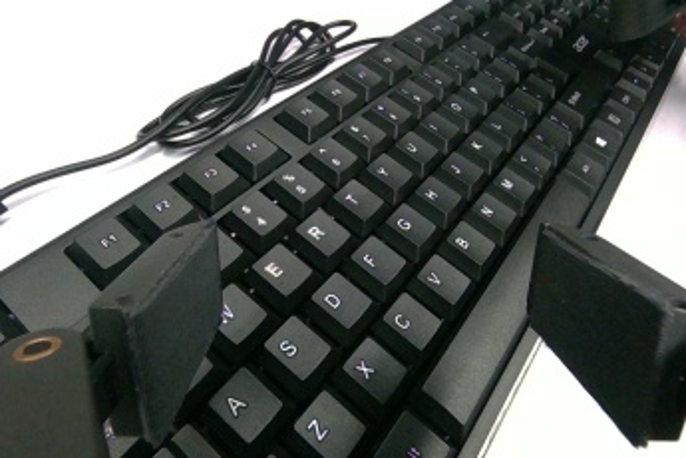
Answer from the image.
distance camera the letter keys
[cm]
=> Approx. 13.3 centimeters
How far should the jaws open to grab one of the letter keys? [cm]
=> Approx. 1.7 centimeters
